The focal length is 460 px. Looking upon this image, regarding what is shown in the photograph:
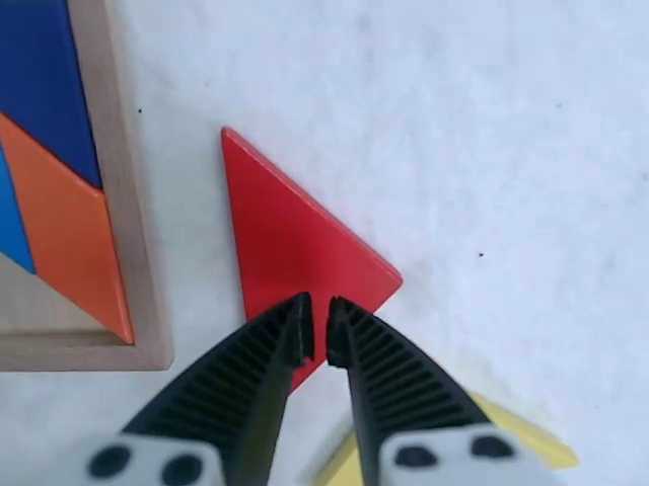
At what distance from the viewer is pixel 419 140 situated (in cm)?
13.2

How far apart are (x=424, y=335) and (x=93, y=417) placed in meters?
0.121

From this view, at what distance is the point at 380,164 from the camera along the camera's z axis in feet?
0.440

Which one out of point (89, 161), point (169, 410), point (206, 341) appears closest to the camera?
point (169, 410)

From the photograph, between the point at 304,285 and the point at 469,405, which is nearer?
the point at 469,405

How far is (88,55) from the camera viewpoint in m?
0.118

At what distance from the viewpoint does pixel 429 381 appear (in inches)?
3.70

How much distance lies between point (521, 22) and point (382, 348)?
0.093 m

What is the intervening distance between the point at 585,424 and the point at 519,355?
3.8 cm

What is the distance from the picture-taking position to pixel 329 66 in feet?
0.414

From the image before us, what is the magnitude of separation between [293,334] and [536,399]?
9.6 centimetres

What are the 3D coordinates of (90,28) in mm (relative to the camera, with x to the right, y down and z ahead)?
(-62, -54, 116)

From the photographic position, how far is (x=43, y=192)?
0.128m

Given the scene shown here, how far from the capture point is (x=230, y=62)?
12.6 centimetres

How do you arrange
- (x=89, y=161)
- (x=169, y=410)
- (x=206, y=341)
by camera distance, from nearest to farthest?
(x=169, y=410)
(x=89, y=161)
(x=206, y=341)

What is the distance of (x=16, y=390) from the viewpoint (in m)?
0.162

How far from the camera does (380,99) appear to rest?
0.422ft

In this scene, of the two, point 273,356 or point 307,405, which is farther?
point 307,405

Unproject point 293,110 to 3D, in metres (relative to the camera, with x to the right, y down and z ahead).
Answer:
(-0.012, -0.038, 0.130)

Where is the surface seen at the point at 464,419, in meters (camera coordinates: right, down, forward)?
(0.024, 0.032, 0.083)

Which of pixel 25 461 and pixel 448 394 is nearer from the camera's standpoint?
pixel 448 394

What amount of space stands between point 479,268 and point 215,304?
85 millimetres

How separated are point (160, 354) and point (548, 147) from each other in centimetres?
13.4
